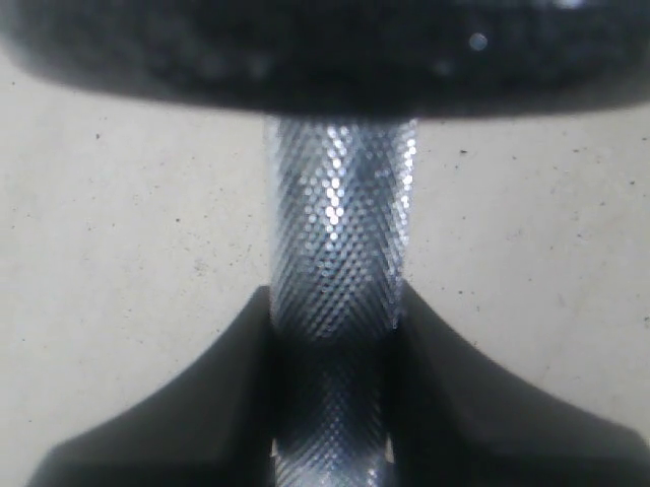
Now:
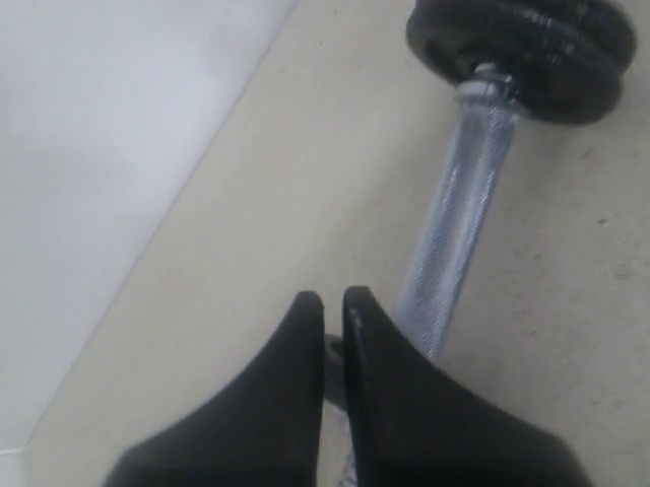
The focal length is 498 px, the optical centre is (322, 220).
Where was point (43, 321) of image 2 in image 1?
out of view
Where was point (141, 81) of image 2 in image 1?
out of view
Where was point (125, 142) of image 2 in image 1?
out of view
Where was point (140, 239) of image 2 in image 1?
out of view
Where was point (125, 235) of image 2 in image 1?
out of view
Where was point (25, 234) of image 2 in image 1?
out of view
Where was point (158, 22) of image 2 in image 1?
out of view
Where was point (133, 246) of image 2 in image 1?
out of view
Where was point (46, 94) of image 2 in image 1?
out of view
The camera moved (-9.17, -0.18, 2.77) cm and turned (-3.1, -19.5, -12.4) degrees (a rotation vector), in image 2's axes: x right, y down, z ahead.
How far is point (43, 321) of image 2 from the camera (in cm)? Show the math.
Match in image 1: out of view, so can't triangulate
Estimated depth: about 51.3 cm
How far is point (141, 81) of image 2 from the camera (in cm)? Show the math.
Match in image 1: out of view, so can't triangulate
Estimated depth: about 42.0 cm
